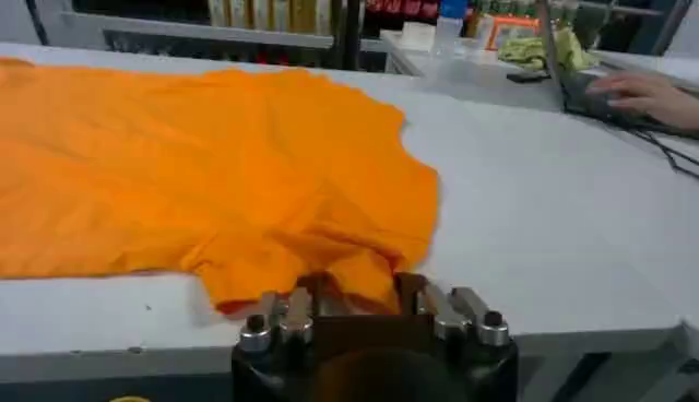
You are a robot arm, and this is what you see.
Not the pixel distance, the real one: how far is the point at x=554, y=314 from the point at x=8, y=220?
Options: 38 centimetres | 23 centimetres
38 centimetres

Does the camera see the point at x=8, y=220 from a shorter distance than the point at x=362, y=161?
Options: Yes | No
Yes

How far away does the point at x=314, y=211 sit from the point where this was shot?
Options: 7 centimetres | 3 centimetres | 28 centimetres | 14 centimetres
28 centimetres

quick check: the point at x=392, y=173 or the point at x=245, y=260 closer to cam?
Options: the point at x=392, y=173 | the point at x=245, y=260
the point at x=245, y=260

